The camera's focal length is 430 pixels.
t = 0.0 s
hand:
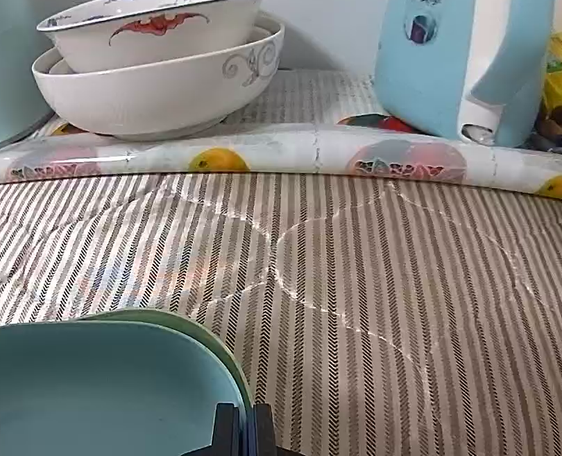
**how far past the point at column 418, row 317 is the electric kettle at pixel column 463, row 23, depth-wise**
I'd say 0.047 m.

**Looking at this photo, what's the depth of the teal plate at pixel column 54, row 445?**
Approximately 0.132 m.

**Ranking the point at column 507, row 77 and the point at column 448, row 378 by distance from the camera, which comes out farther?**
It's the point at column 507, row 77.

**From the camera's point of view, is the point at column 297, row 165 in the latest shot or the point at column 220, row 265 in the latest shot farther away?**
The point at column 297, row 165 in the latest shot, I'd say.

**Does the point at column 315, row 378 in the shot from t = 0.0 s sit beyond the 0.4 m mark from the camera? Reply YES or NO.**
NO

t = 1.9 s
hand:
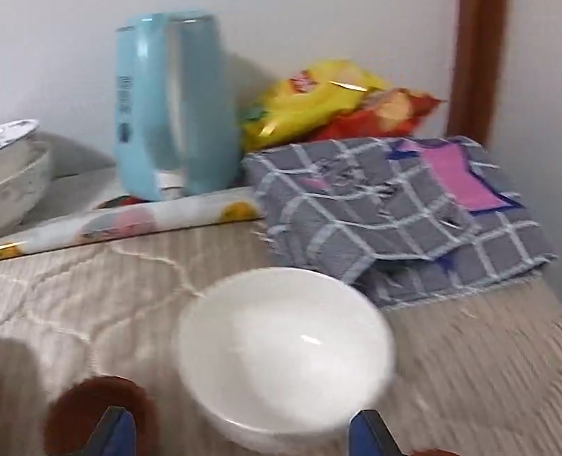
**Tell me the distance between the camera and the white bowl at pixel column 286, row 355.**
The white bowl at pixel column 286, row 355 sits about 0.274 m away.

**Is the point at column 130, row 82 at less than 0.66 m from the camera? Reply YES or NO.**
YES

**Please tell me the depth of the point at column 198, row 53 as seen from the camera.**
Maybe 0.404 m.

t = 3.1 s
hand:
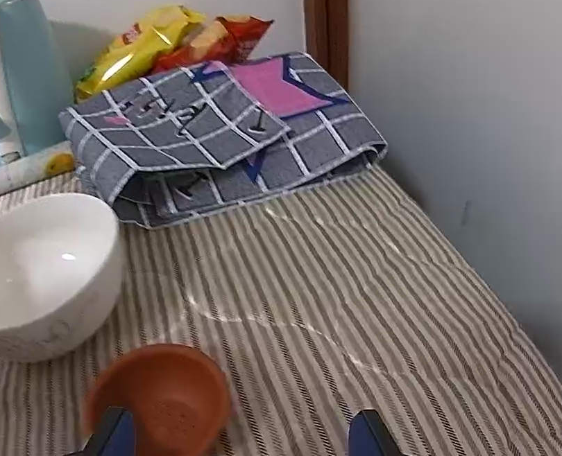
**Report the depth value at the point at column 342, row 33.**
That's 0.607 m.

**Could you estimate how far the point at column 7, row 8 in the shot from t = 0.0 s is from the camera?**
About 0.280 m.

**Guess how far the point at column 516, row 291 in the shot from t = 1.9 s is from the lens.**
Somewhere near 0.365 m.

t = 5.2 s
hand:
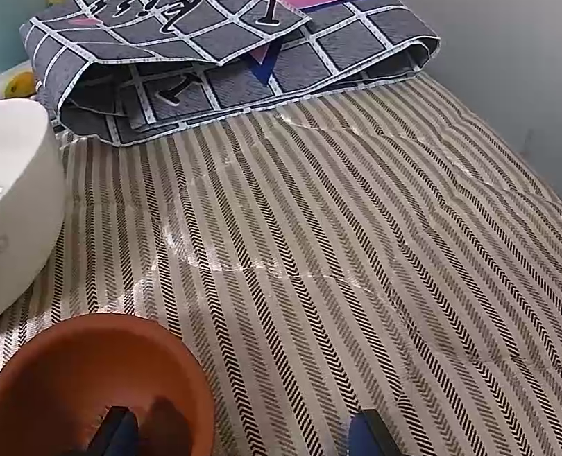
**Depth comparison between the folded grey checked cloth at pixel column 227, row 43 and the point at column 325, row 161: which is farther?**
It's the folded grey checked cloth at pixel column 227, row 43.

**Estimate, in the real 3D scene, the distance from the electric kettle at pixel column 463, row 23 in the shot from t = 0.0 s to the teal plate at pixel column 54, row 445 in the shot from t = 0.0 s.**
They're about 0.336 m apart.

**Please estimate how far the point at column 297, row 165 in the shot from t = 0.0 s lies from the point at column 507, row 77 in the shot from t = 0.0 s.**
0.150 m or so.

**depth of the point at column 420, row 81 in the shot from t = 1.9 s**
Somewhere near 0.620 m.

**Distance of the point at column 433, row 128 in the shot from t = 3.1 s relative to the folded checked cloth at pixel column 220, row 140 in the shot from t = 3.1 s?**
Close to 0.265 m.

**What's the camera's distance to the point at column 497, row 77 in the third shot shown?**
0.362 m.

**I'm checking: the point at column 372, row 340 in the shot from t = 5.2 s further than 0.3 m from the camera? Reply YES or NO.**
NO

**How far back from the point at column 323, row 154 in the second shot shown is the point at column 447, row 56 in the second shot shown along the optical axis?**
Something like 0.190 m.

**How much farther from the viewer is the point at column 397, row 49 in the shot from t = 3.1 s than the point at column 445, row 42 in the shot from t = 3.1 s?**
The point at column 397, row 49 in the shot from t = 3.1 s sits 0.089 m further back.

